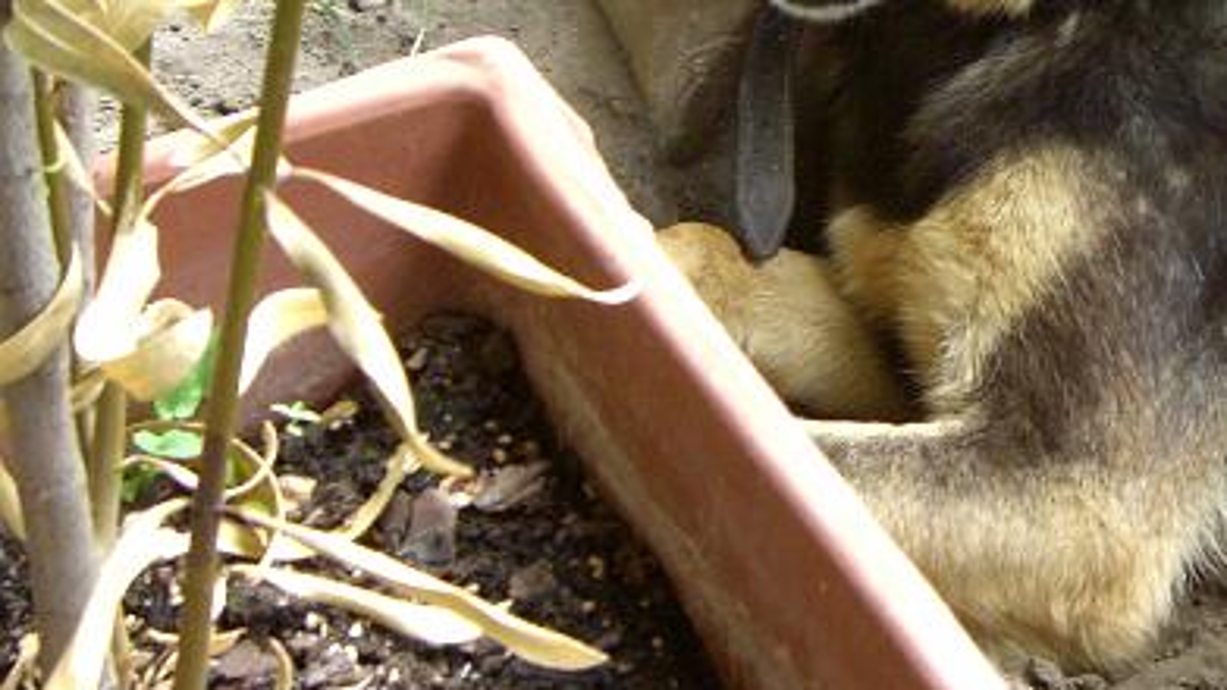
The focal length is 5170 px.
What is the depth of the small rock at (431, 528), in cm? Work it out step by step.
Edges: (427, 487), (428, 568)
Physical size ≈ 2.5 cm
Size in pixels = √((428 − 427)² + (568 − 487)²) = 81 px
Distance from the camera = focal length × physical size / size in pixels = 5170 × 2.5 / 81 = 159.6 cm
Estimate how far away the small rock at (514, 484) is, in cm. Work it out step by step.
Edges: (470, 501), (547, 478)
Physical size ≈ 2.5 cm
Size in pixels = √((547 − 470)² + (501 − 478)²) = 80 px
Distance from the camera = focal length × physical size / size in pixels = 5170 × 2.5 / 80 = 161.6 cm
